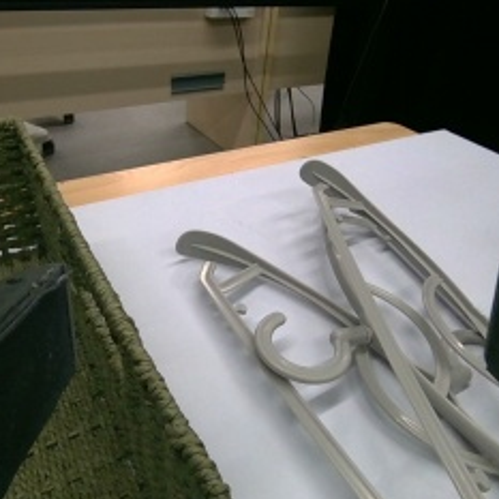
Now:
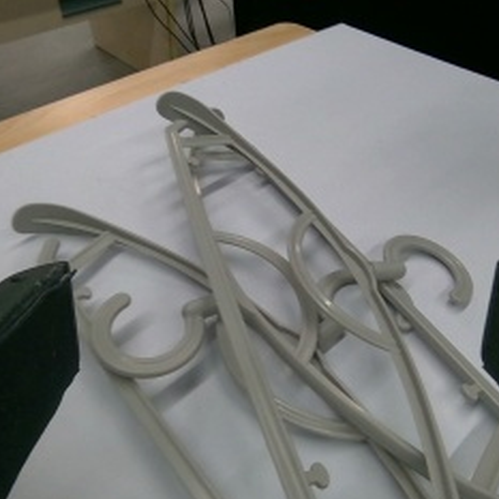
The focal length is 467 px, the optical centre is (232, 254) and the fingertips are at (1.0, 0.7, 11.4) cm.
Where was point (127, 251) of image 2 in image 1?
[268, 284]
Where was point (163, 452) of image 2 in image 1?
[322, 446]
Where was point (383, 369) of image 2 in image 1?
out of view
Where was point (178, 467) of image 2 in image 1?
[337, 461]
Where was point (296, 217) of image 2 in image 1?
[418, 280]
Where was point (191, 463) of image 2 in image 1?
[346, 460]
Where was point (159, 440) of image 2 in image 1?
[317, 436]
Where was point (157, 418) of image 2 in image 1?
[314, 418]
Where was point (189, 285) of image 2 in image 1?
[324, 319]
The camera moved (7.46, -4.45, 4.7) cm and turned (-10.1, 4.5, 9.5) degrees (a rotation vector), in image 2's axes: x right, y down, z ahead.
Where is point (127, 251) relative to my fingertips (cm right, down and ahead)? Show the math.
Same point in image 1: (268, 284)
Lens distortion: small
Without the rotation = (268, 284) rotated by (10.1, -4.5, -9.5) degrees = (229, 198)
Disparity in x = 229 - 127 = 102 px
Pixels from centre = 229 - 232 = -3 px
Depth = (focal length * move right - pixels from centre * move ahead) / disparity = (467 * 7.46 - (-3) * 4.7) / 102 = (3483.82 - (-14.1)) / 102 = 3497.92 / 102 = 34.3 cm
Right of the camera = (x - centre x) * depth / focal length = (127 - 232) * 34.3 / 467 = -7.7 cm
Down from the camera = (y - centre y) * depth / focal length = (251 - 254) * 34.3 / 467 = -0.2 cm
Offset = (right, down, depth) - fingertips = (-7.7, -0.2, 34.3) - (1.0, 0.7, 11.4) = (-8.7, -0.9, 22.9) cm
If I closed now, would that point be between the fingertips? no
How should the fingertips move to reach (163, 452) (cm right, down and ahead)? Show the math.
Same point in image 1: (322, 446)
Lens distortion: small
Without the rotation = (322, 446) rotated by (10.1, -4.5, -9.5) degrees = (303, 341)
Disparity in x = 303 - 163 = 140 px
Pixels from centre = 303 - 232 = 71 px
Depth = (focal length * move right - pixels from centre * move ahead) / disparity = (467 * 7.46 - 71 * 4.7) / 140 = (3483.82 - 333.7) / 140 = 3150.12 / 140 = 22.5 cm
Right of the camera = (x - centre x) * depth / focal length = (163 - 232) * 22.5 / 467 = -3.3 cm
Down from the camera = (y - centre y) * depth / focal length = (452 - 254) * 22.5 / 467 = 9.5 cm
Offset = (right, down, depth) - fingertips = (-3.3, 9.5, 22.5) - (1.0, 0.7, 11.4) = (-4.3, 8.8, 11.1) cm
If I closed now, would that point be between the fingertips? no
